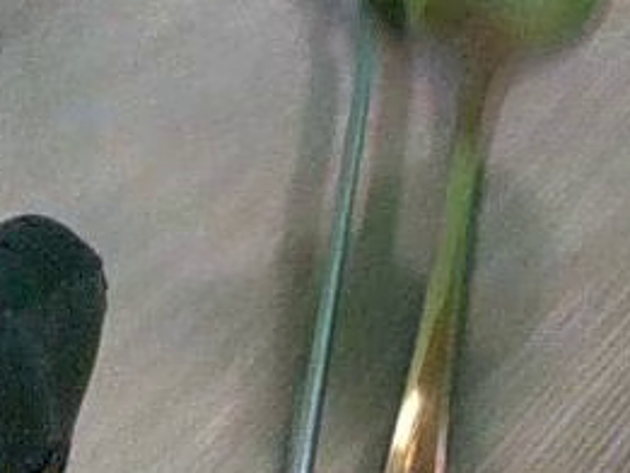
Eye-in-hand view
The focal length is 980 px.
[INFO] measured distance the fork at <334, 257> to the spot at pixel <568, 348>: 1.5 inches.
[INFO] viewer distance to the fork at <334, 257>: 6.1 inches.
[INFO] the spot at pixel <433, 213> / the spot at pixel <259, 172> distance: 1.2 inches.
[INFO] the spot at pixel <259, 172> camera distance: 6.5 inches.
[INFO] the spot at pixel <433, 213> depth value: 6.2 inches.
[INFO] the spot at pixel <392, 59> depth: 6.8 inches.
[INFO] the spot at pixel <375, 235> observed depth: 6.1 inches.
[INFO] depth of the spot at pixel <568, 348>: 5.7 inches.
